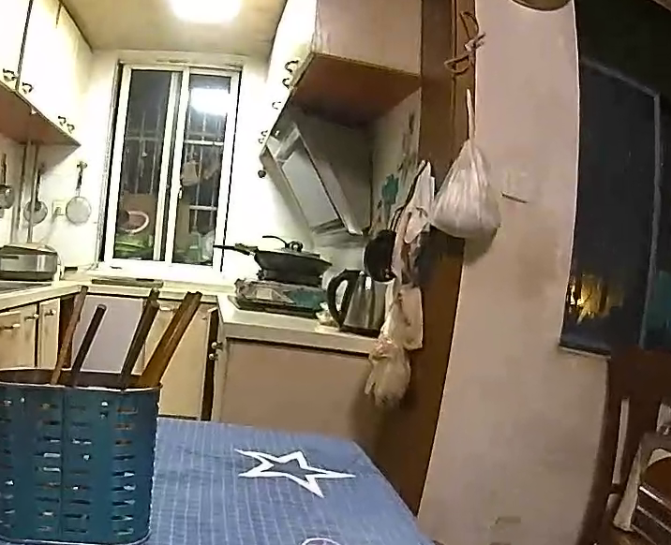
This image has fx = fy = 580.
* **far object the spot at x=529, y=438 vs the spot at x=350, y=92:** the spot at x=350, y=92
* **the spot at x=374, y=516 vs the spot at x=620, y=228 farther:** the spot at x=620, y=228
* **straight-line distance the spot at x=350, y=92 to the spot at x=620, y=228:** 1.04 m
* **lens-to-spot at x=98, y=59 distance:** 3.37 m
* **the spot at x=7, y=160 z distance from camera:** 2.97 m
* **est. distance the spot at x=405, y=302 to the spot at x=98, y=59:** 2.85 m
